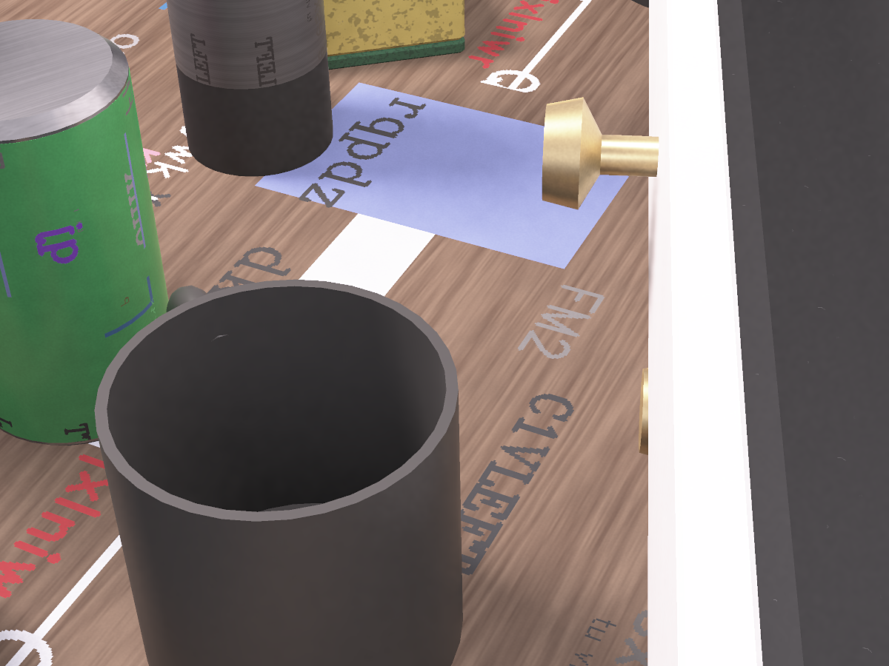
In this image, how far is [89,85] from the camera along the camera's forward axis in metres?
0.44

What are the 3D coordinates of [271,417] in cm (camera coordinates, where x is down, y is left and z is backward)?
(2.5, 5.0, -45.3)

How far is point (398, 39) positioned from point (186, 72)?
0.12 metres

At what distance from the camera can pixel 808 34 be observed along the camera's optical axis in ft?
1.66

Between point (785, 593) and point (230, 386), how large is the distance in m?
0.23

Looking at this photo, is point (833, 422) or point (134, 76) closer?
point (833, 422)

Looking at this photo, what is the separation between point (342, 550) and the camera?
368mm

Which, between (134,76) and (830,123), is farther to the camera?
(134,76)

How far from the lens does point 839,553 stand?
0.33 meters

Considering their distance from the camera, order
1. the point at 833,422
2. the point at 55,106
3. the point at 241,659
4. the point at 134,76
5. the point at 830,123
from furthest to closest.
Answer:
the point at 134,76, the point at 830,123, the point at 55,106, the point at 241,659, the point at 833,422

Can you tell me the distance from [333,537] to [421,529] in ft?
0.09

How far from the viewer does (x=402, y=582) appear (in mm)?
388

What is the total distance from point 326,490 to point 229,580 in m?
0.10

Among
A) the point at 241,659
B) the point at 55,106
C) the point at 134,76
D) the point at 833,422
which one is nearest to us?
the point at 833,422

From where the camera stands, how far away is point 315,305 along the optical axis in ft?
1.40

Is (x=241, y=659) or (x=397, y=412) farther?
(x=397, y=412)

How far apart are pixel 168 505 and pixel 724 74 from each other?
166 millimetres

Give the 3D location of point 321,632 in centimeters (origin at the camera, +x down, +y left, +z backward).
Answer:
(7.3, 3.0, -38.3)

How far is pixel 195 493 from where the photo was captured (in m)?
0.45

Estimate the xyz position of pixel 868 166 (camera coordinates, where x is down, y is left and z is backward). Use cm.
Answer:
(-4.7, -12.1, -44.5)

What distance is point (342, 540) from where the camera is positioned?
0.37 m

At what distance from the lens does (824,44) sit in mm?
500

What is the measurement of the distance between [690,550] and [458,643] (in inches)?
8.22
